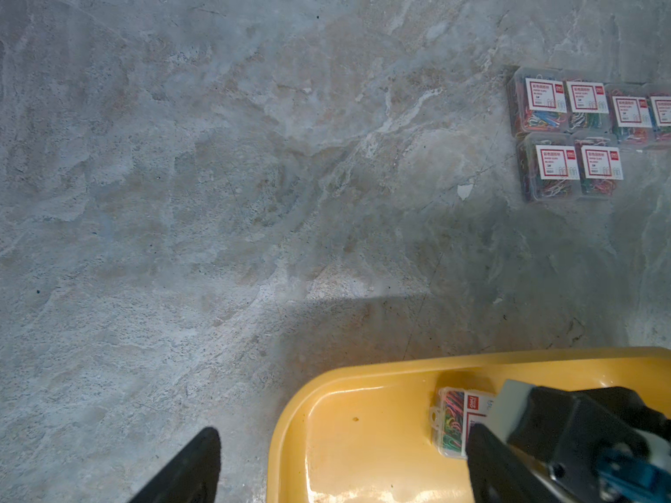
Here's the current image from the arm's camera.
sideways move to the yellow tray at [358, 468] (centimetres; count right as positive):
1.3
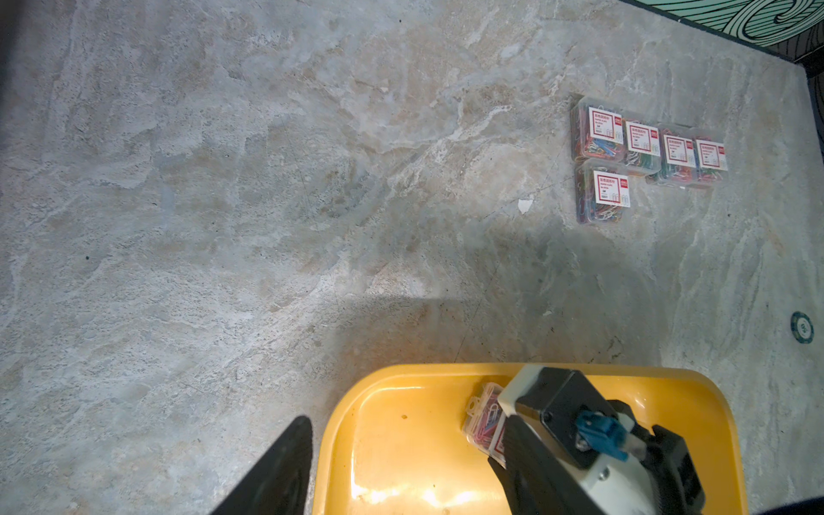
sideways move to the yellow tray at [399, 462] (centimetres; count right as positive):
-0.6
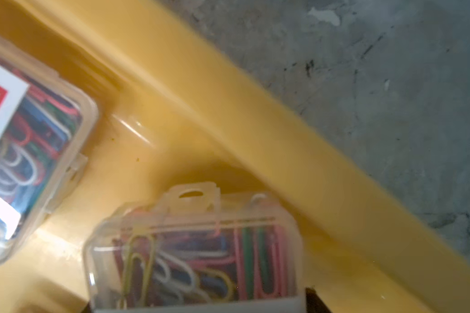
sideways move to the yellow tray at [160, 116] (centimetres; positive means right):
-1.3
